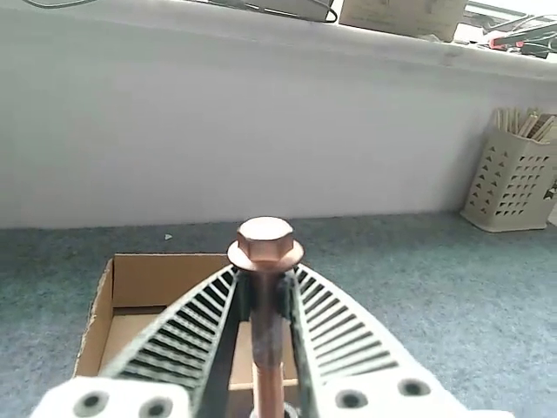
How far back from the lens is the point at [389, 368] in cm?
8.2 cm.
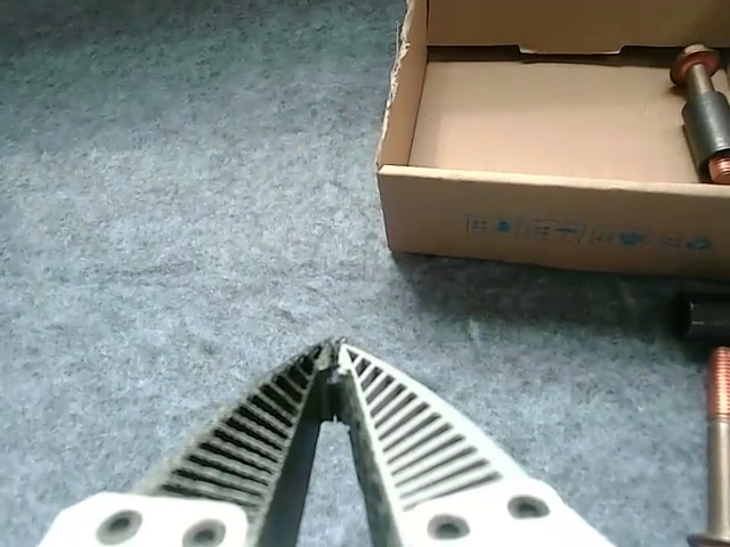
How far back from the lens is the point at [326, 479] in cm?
18.3 cm.
